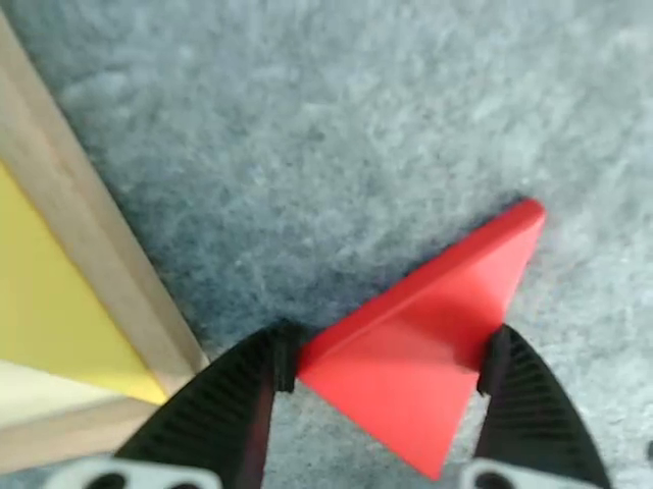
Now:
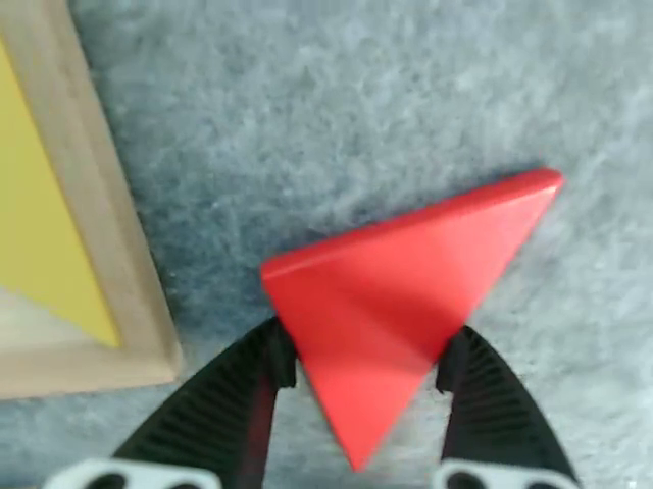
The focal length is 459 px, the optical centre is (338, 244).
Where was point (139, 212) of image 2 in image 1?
[162, 278]
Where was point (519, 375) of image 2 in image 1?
[549, 365]
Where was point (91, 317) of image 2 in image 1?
[135, 380]
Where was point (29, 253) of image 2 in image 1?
[63, 336]
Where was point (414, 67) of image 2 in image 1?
[426, 105]
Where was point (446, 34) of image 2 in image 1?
[456, 67]
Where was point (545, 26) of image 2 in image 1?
[562, 45]
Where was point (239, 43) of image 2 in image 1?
[239, 106]
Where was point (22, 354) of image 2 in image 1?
[73, 413]
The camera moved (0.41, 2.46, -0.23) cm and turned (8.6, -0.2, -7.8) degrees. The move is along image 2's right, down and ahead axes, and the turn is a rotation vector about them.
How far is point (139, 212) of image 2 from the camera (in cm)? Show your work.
Match in image 1: (162, 278)
Lens distortion: small
With the camera's turn undone = (162, 278) rotated by (-8.6, 0.2, 7.8) degrees = (153, 323)
Disparity in y = 323 − 212 = 111 px
Pixels from centre = 323 − 244 = 79 px
Depth = (focal length × move down − pixels from centre × move ahead) / disparity = (459 × 2.46 − 79 × (-0.23)) / 111 = (1129.14 − (-18.17)) / 111 = 1147.31 / 111 = 10.3 cm
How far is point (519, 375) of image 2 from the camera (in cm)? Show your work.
Match in image 1: (549, 365)
Lens distortion: small
With the camera's turn undone = (549, 365) rotated by (-8.6, 0.2, 7.8) degrees = (539, 472)
Disparity in y = 472 − 375 = 97 px
Pixels from centre = 472 − 244 = 228 px
Depth = (focal length × move down − pixels from centre × move ahead) / disparity = (459 × 2.46 − 228 × (-0.23)) / 97 = (1129.14 − (-52.44)) / 97 = 1181.58 / 97 = 12.2 cm
